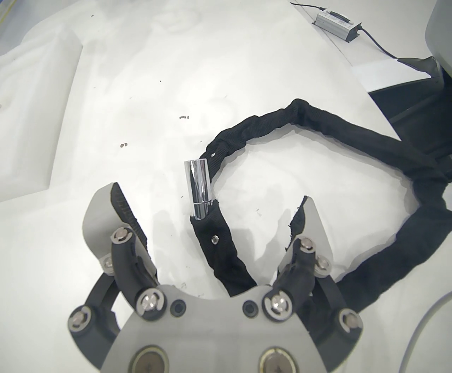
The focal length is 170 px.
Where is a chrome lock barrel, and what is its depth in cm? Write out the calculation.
Position in the image: (197, 187)
Opposite edges: (196, 159), (204, 217)
Span in the image = sqrt((204 - 196)^2 + (217 - 159)^2) = 59 px
True span: about 4.3 cm
Distance = focal length * true span / span in the image = 170 * 4.3 / 59 = 12.4 cm
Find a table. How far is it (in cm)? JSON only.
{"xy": [247, 70], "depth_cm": 21.2}
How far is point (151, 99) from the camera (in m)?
0.219
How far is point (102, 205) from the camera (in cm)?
9.1
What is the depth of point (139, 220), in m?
0.169
